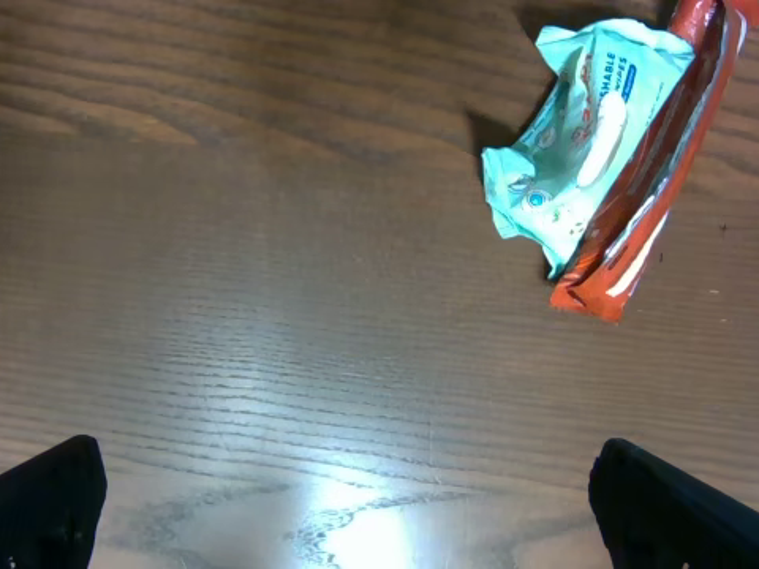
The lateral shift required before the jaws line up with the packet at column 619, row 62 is 12.3 cm right.
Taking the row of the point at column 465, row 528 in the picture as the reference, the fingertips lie above it.
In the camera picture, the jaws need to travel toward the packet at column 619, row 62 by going up.
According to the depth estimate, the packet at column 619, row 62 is 22.6 cm from the camera.
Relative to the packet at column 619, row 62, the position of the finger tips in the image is lower.
